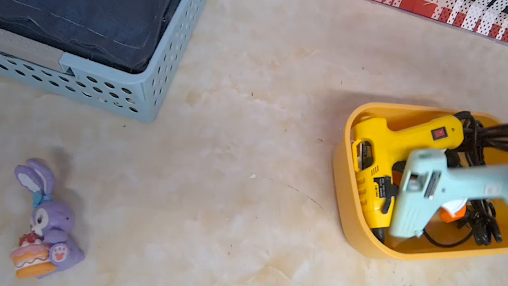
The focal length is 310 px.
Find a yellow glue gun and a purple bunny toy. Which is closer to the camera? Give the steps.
Yellow glue gun: pixel (381, 146), depth ≈ 31.9 cm
Purple bunny toy: pixel (51, 214), depth ≈ 25.2 cm
Compare the depths: 25.2 < 31.9
Closer to the camera: purple bunny toy
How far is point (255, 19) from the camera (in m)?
0.42
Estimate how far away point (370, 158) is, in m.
0.32
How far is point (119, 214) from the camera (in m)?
0.30
